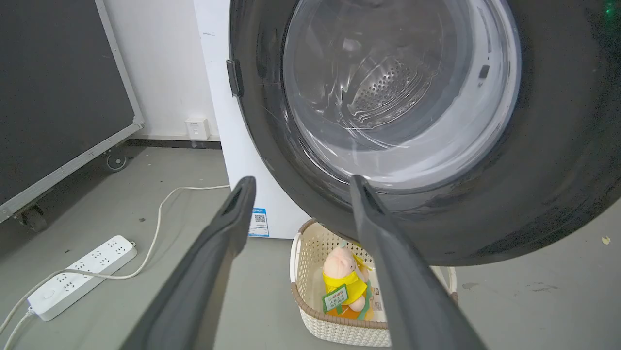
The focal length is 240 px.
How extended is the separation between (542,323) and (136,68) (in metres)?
1.56

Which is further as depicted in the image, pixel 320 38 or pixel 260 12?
pixel 320 38

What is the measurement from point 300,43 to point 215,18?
0.14 metres

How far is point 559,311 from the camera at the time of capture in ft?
1.68

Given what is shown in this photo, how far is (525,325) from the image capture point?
19.45 inches

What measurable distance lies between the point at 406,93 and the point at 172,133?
111.5cm

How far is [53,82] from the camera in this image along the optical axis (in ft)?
2.23

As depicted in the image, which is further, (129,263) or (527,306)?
(129,263)

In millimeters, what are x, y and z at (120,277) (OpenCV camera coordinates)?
(-495, 287, 605)

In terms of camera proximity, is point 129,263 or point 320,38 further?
point 129,263

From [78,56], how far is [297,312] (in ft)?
3.43

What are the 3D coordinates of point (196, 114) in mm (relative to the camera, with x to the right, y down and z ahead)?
(-515, -251, 1091)

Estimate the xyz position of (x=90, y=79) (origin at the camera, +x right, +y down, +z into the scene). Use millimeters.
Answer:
(-769, -317, 805)

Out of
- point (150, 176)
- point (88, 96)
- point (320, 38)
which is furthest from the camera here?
point (150, 176)

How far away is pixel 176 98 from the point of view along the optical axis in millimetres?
1057

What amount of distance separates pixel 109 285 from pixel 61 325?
0.387ft

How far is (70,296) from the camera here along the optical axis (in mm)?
540

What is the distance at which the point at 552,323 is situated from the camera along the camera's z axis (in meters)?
0.49

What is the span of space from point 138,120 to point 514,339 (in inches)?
57.50

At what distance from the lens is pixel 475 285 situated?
1.900 ft

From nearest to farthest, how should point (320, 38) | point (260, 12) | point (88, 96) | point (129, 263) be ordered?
point (260, 12) → point (320, 38) → point (129, 263) → point (88, 96)

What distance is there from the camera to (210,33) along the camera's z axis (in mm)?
395

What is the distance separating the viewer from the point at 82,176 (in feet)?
3.31
